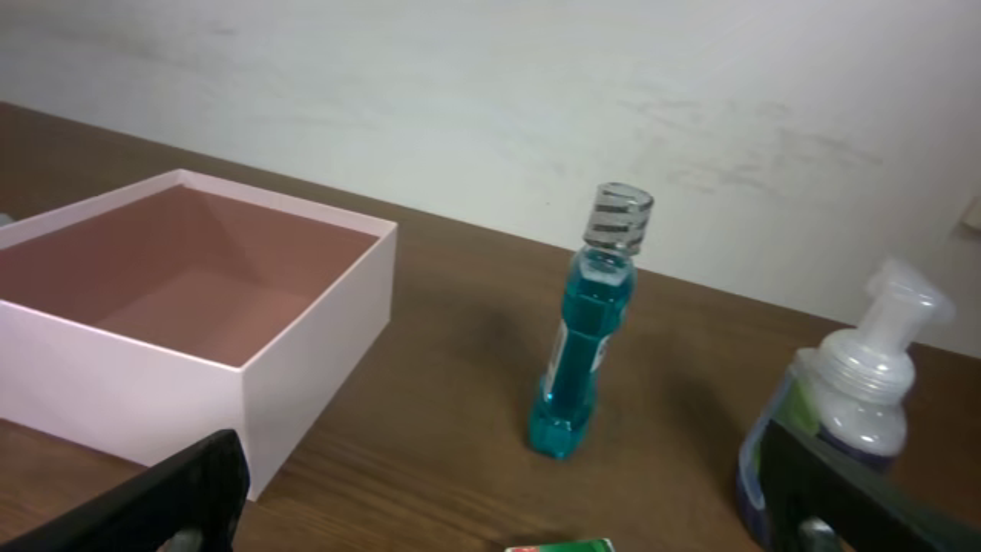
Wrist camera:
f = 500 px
**Question:** how far in front of the tool tip is the bottle at (601, 281), along the approach
Answer in millimeters.
**Answer:** around 168 millimeters

**Question:** Gripper pointing at the bottle at (601, 281) with under 40 millimeters of offset from its axis? (Y/N)
**Answer:** N

